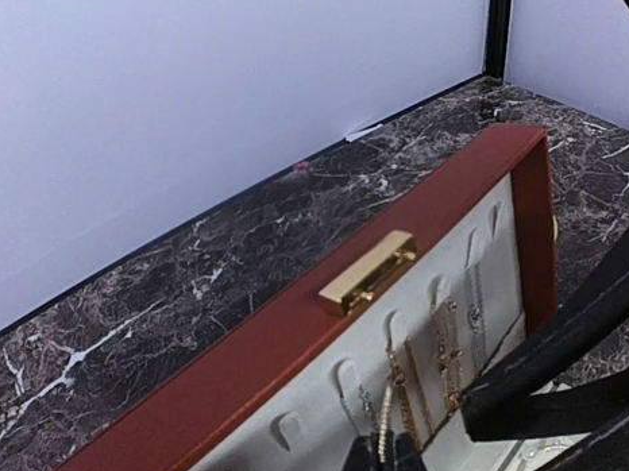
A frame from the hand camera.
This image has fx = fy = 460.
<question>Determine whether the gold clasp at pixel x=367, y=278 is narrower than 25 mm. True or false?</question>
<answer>true</answer>
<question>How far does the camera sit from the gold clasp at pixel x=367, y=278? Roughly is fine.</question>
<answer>12 cm or so.</answer>
